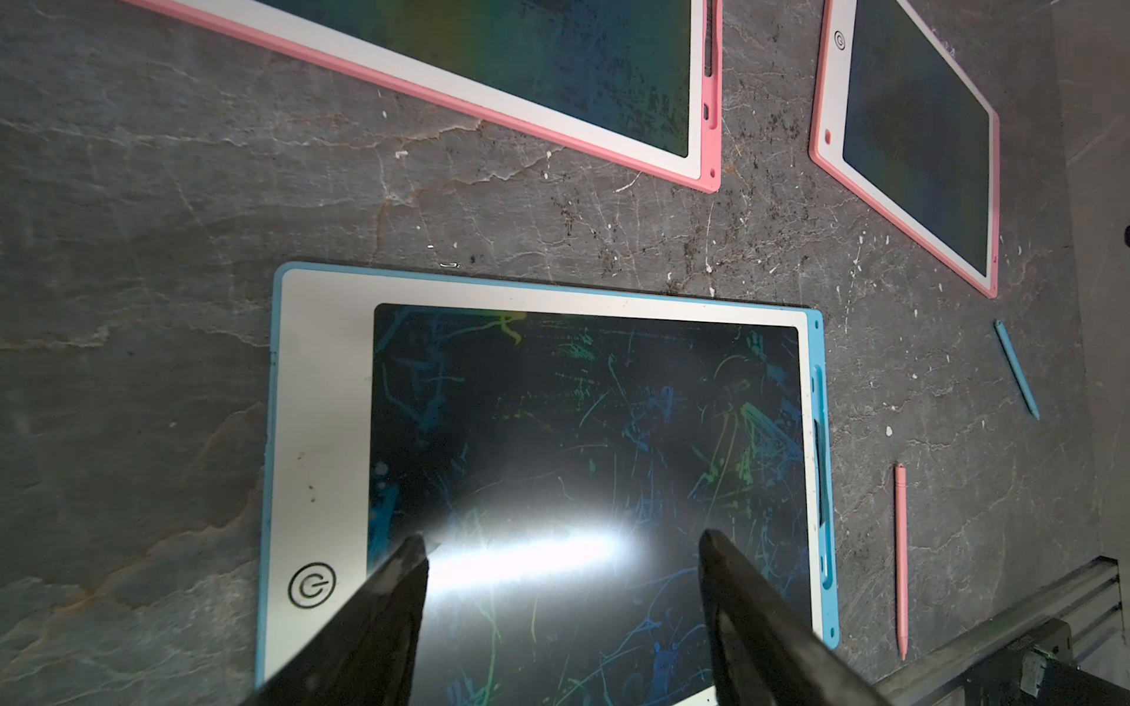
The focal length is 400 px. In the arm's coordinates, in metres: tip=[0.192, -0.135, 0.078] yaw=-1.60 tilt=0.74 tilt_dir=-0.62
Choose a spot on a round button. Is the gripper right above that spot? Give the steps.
Round button: at (315, 579)
Spot straight below the gripper: (488, 501)
Gap right in the image ≈ -0.057 m
Gap up in the image ≈ -0.017 m
Image right, in the arm's axes = (cos(yaw), sin(yaw)) = (cos(-1.60), sin(-1.60)) = (-0.029, -1.000)
Image up, in the arm's axes = (-sin(yaw), cos(yaw)) = (1.000, -0.029)
Move = gap right × image right + gap up × image up = -0.057 × (-0.029, -1.000) + (-0.017) × (1.000, -0.029) = (-0.015, 0.057) m
Target = tip + move = (0.192, -0.135) + (-0.015, 0.057) = (0.177, -0.078) m
Distance to move = √((-0.015)² + 0.057²) = 0.059 m
Lined up (within 0.02 m)? 0.059 ≥ 0.02, so no
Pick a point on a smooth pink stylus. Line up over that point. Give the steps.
Smooth pink stylus: at (900, 469)
Spot straight below the gripper: (488, 501)
Gap right in the image ≈ 0.295 m
Gap up in the image ≈ -0.010 m, ignoring height (the point only appears above the landing spot because of the viewpoint)
Image right, in the arm's axes = (cos(yaw), sin(yaw)) = (cos(-1.60), sin(-1.60)) = (-0.029, -1.000)
Image up, in the arm's axes = (-sin(yaw), cos(yaw)) = (1.000, -0.029)
Move = gap right × image right + gap up × image up = 0.295 × (-0.029, -1.000) + (-0.010) × (1.000, -0.029) = (-0.019, -0.295) m
Target = tip + move = (0.192, -0.135) + (-0.019, -0.295) = (0.173, -0.430) m
Distance to move = √((-0.019)² + (-0.295)²) = 0.296 m
Lined up already (within 0.02 m)? 0.296 ≥ 0.02, so no
